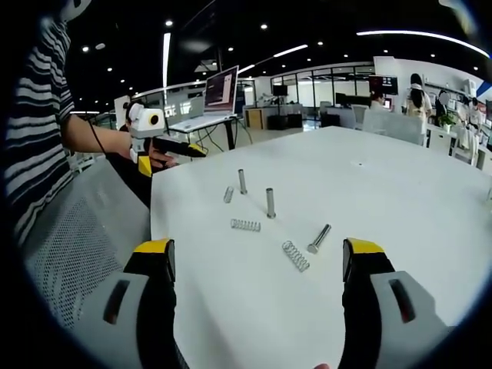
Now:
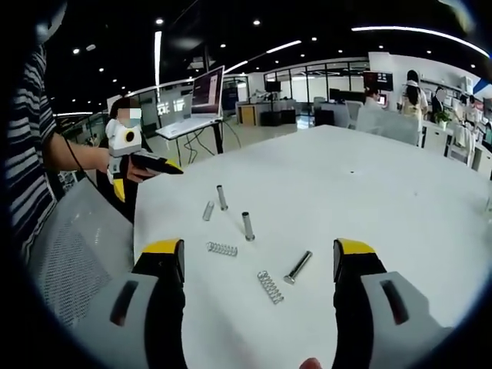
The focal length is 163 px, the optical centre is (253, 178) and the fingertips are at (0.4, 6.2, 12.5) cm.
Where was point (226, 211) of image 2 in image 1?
[246, 194]
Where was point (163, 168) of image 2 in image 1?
[186, 151]
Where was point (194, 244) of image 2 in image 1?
[217, 222]
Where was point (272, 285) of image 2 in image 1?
[297, 254]
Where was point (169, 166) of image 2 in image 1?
[192, 149]
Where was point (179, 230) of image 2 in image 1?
[200, 211]
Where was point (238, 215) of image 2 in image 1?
[259, 196]
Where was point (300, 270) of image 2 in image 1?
[323, 239]
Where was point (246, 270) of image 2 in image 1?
[269, 244]
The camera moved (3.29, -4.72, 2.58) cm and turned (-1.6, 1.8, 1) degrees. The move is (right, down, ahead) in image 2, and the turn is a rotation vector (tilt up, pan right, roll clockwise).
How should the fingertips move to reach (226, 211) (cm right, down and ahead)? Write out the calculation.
Match in image 1: (246, 194)
Lens distortion: small
Corrected for the turn = (246, 194) rotated by (1.6, -1.8, -1) degrees = (241, 190)
Shift in y = 190 - 211 = -21 px
Pixels from centre = 190 - 178 = 12 px
Depth = (focal length · move down - pixels from centre · move ahead) / shift = (163 · (-4.72) - 12 · 2.58) / (-21) = (-769.36 - 30.96) / (-21) = -800.32 / (-21) = 38.1 cm
Right of the camera = (x - centre x) · depth / focal length = (226 - 253) · 38.1 / 163 = -6.3 cm
Down from the camera = (y - centre y) · depth / focal length = (211 - 178) · 38.1 / 163 = 7.7 cm
Offset = (right, down, depth) - fingertips = (-6.3, 7.7, 38.1) - (0.4, 6.2, 12.5) = (-6.7, 1.5, 25.6) cm
If I closed now, would that point be between the fingertips? no
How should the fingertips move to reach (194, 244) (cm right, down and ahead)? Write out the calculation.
Match in image 1: (217, 222)
Lens distortion: too large to triangulate
Depth ≈ 28.1 cm
Right of the camera ≈ -11.2 cm
Down from the camera ≈ 12.6 cm
Offset = (right, down, depth) - fingertips = (-11.2, 12.6, 28.1) - (0.4, 6.2, 12.5) = (-11.6, 6.4, 15.6) cm
If I closed now, would that point be between the fingertips? no
